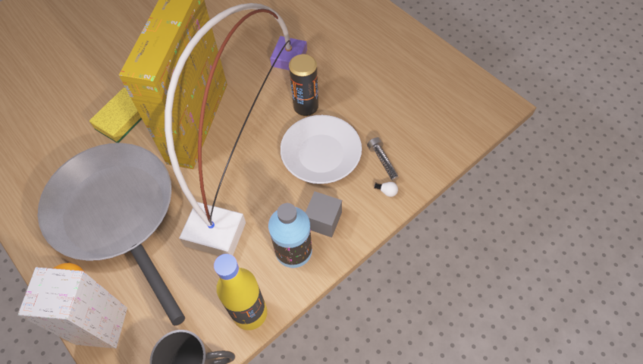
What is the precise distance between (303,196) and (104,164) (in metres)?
0.40

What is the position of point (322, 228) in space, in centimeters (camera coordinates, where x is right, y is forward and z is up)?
(0.2, 94.1, -8.3)

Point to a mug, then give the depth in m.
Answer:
(186, 350), 0.865 m

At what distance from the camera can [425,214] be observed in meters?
1.86

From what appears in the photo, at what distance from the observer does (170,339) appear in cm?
80.8

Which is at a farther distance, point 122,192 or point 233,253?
point 122,192

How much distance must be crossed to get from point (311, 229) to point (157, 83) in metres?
0.36

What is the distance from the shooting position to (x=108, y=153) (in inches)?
40.35

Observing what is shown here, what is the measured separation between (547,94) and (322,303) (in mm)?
1233

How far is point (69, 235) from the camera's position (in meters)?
0.97

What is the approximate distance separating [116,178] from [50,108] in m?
0.25

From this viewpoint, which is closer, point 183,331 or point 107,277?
point 183,331

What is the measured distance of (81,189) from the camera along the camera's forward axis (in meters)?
1.02

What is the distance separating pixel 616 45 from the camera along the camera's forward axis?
2228mm

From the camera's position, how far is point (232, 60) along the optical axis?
3.854 feet

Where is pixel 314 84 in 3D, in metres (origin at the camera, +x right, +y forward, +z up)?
(-0.014, 1.018, 0.188)

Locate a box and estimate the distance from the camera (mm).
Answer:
(159, 68), 819 mm

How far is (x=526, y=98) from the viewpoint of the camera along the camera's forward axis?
2.10m

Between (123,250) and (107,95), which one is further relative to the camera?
(107,95)
